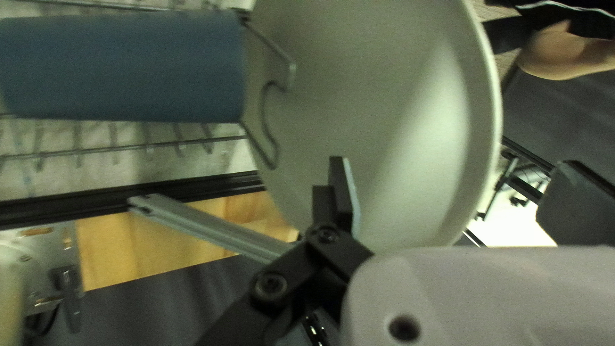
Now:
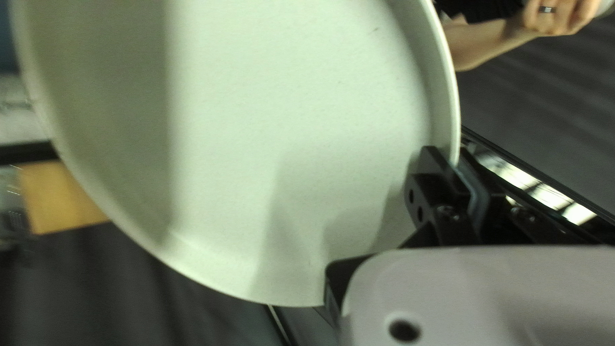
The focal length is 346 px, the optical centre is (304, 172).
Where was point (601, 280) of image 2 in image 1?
on the gripper
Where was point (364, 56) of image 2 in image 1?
out of view
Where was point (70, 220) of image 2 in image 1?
[125, 275]
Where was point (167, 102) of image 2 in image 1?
hidden
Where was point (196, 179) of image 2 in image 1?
out of view
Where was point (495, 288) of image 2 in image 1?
on the gripper
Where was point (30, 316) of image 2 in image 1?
out of view
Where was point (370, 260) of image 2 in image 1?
on the gripper
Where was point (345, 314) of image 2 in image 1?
on the gripper
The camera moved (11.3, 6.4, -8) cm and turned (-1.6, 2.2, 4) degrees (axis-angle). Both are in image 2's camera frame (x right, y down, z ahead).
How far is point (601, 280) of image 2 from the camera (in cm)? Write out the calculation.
Match in image 1: it moves with the camera, so can't triangulate
Depth: about 7.3 cm
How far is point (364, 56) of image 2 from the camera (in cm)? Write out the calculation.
Match in image 1: out of view, so can't triangulate
Depth: about 16.5 cm
